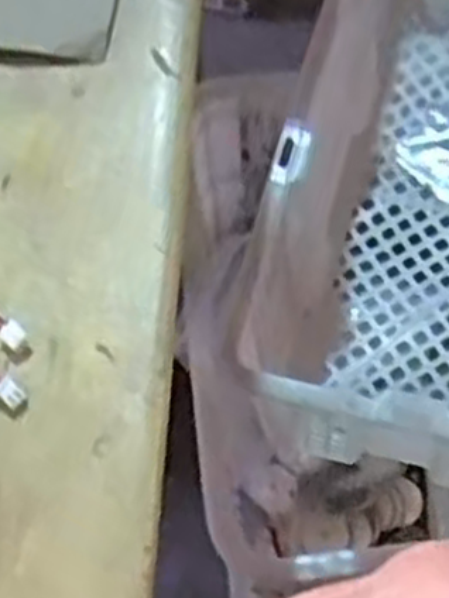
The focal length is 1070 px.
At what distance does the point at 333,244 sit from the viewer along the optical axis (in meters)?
0.845

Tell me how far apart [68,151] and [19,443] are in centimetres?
10.6

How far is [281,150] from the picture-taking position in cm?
69.8

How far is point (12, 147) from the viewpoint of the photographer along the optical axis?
0.378 metres

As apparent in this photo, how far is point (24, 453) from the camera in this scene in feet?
1.078

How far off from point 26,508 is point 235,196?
2.430 ft

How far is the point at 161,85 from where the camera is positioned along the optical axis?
38.8 centimetres

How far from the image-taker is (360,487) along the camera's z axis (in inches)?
38.03

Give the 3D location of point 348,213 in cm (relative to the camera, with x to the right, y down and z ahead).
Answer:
(9.9, -6.8, 86.1)

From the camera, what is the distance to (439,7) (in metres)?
0.994

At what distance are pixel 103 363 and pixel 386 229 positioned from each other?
1.820ft

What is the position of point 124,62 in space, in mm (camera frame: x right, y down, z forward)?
(-35, -84, 393)

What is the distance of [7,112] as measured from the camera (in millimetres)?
385

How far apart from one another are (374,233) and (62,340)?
547 mm

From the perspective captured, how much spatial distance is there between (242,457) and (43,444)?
0.610 meters

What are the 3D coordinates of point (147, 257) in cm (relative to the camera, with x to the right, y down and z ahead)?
(-2.5, -1.3, 35.5)

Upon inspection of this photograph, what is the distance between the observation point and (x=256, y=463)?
3.028 ft

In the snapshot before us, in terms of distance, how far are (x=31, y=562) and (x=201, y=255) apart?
2.410 ft
